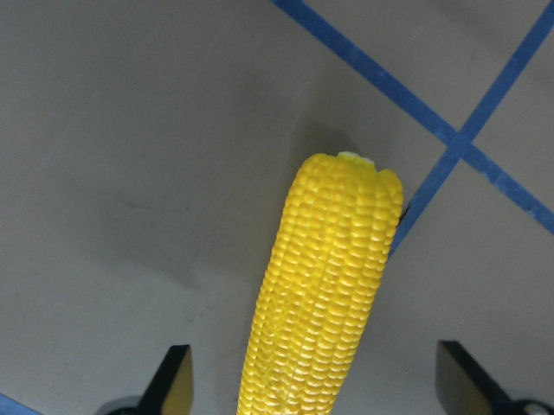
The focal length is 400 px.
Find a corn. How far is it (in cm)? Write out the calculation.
Pixel: (341, 212)
Edge pixels: (265, 275), (370, 305)
Apparent size = √((370 − 265)² + (305 − 275)²) = 109 px
True size ≈ 4.8 cm
Distance from the camera = focal length × true size ÷ apparent size = 400 × 4.8 ÷ 109 = 17.6 cm
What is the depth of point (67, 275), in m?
0.191
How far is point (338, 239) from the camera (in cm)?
16.1
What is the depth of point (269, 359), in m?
0.174
